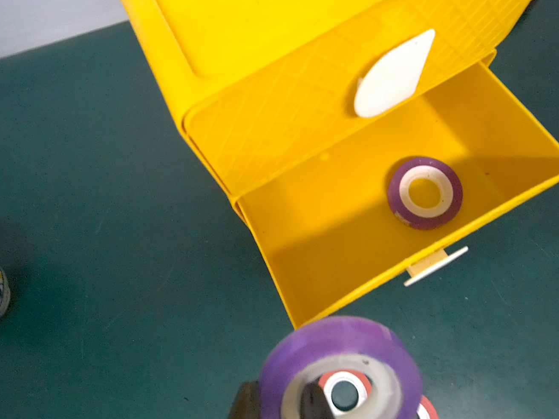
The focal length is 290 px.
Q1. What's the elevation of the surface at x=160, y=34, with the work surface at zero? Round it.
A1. 22 cm

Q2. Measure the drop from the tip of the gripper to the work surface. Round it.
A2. 19 cm

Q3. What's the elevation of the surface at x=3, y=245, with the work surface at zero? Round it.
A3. 0 cm

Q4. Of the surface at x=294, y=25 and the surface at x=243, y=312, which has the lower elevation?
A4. the surface at x=243, y=312

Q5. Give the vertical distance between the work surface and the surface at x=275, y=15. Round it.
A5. 22 cm

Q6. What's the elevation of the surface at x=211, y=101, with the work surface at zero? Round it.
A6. 21 cm

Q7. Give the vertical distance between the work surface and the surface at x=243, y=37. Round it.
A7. 22 cm

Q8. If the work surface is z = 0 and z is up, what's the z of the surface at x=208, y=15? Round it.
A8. 22 cm

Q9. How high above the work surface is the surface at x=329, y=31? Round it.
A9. 21 cm

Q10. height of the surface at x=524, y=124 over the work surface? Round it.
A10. 13 cm

